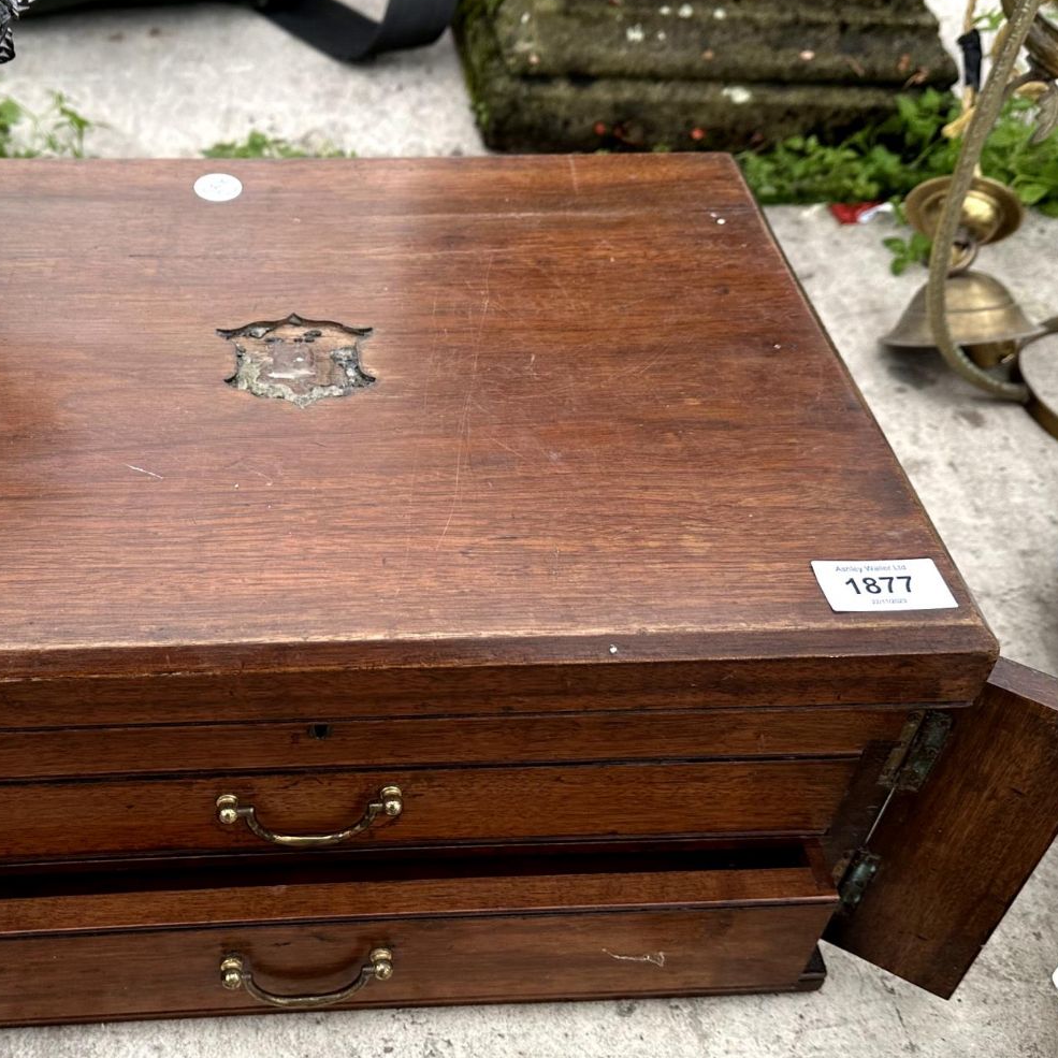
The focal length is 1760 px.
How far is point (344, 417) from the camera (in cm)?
63.8
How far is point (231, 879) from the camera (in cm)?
65.3
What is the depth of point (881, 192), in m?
1.12
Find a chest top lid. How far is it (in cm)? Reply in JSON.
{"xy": [281, 466], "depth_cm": 61.7}
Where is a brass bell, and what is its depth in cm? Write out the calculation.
Position in the image: (967, 285)
Edges: (970, 359), (974, 179)
Size in pixels = √((974 − 970)² + (359 − 179)²) = 180 px
Physical size ≈ 9.9 cm
Depth = focal length × physical size / size in pixels = 1760 × 9.9 / 180 = 96.8 cm
